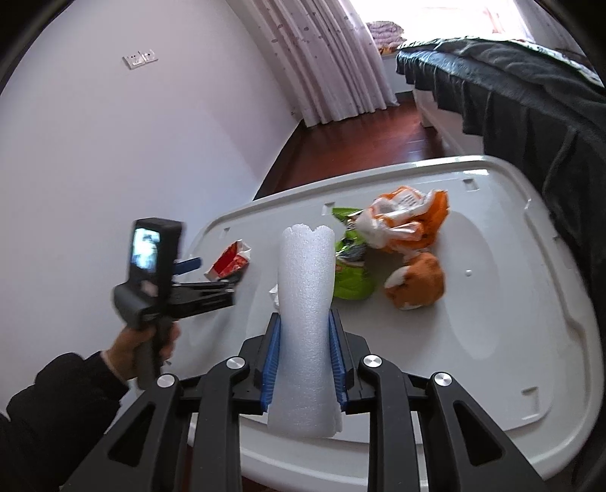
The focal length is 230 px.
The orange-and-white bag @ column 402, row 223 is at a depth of 7.9 inches.
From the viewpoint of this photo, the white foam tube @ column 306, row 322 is 4.5 inches away.
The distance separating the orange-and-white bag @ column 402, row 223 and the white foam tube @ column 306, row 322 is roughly 5.5 inches.
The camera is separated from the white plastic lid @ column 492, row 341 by 5.8 inches.
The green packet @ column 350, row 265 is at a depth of 8.6 inches.
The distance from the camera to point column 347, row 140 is 55.1 inches.
